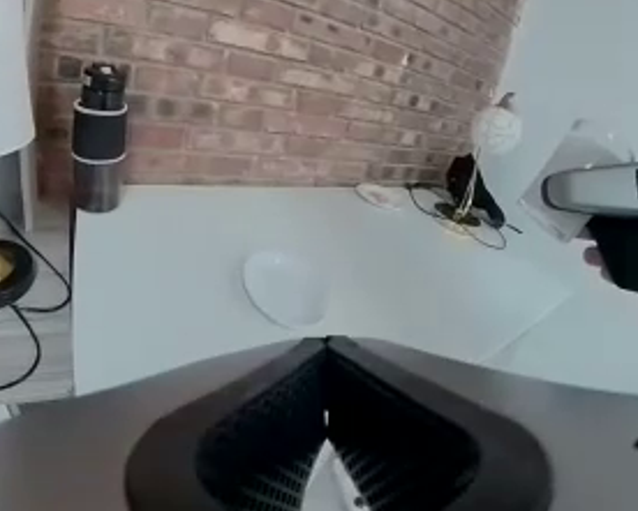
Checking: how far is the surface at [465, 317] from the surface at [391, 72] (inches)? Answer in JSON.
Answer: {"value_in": 26.0}
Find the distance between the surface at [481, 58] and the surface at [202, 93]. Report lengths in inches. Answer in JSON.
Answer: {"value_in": 37.8}
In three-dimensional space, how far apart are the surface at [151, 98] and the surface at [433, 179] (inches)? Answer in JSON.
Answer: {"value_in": 39.1}
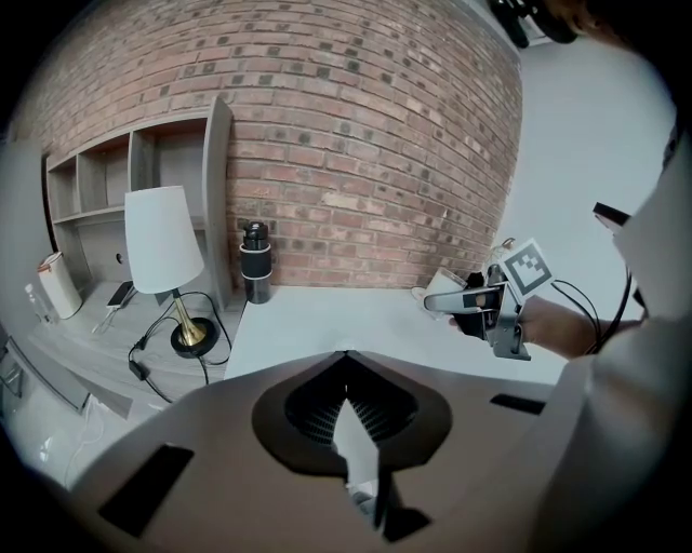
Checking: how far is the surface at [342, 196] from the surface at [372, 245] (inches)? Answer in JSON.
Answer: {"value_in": 8.9}
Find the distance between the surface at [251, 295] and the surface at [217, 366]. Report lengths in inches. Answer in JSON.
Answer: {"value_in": 9.3}
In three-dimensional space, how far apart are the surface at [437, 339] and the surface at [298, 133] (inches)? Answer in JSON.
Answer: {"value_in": 31.7}
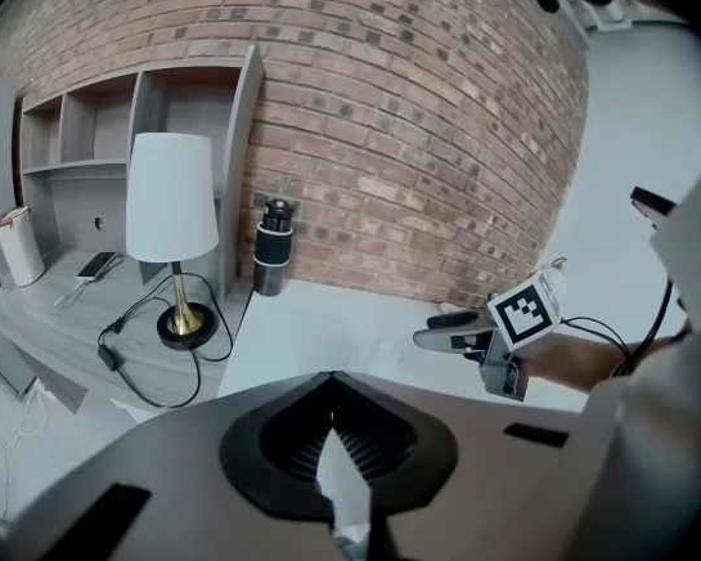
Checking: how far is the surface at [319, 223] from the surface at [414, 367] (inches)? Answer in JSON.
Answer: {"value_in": 18.5}
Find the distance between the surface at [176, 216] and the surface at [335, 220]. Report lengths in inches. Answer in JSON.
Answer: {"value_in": 16.4}
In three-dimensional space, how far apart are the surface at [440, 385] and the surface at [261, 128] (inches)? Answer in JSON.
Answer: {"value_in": 30.7}
